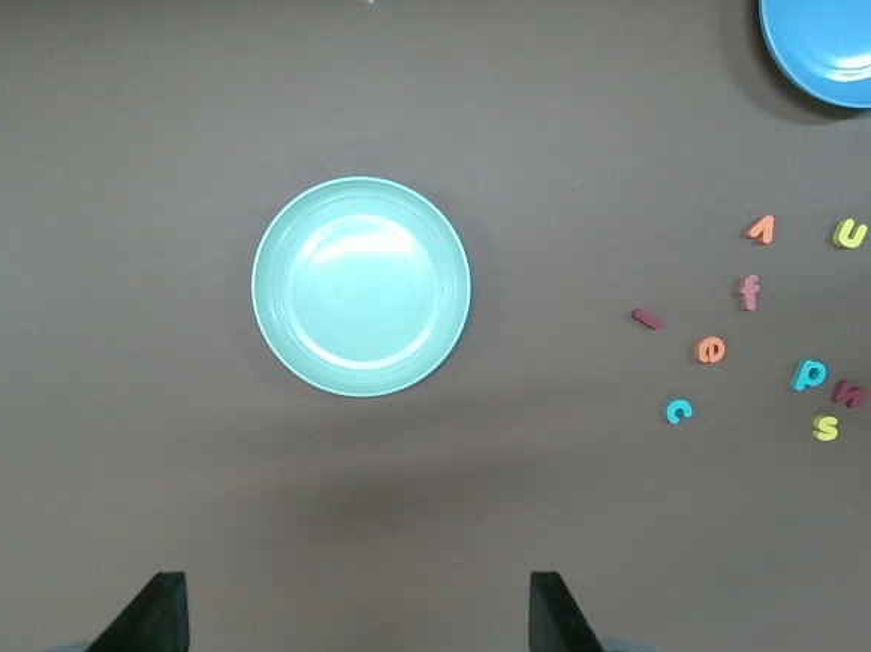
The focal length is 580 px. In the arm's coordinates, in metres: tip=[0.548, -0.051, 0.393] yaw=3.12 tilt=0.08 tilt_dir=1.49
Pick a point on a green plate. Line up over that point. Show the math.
Green plate: at (359, 289)
Going straight down, the gripper lands at: (388, 363)
Offset right in the picture ≈ -0.026 m
Offset up in the picture ≈ 0.069 m
Picture right, in the arm's axes = (cos(yaw), sin(yaw)) = (cos(3.12), sin(3.12)) = (-1.000, 0.022)
Picture up, in the arm's axes = (-sin(yaw), cos(yaw)) = (-0.022, -1.000)
Move = offset right × picture right + offset up × picture up = -0.026 × (-1.000, 0.022) + 0.069 × (-0.022, -1.000) = (0.024, -0.070) m
New position = tip + move = (0.548, -0.051) + (0.024, -0.070) = (0.572, -0.121) m
Length of the move = √(0.024² + (-0.070)²) = 0.074 m
Lined up to begin with (within 0.02 m)? 0.074 ≥ 0.02, so no
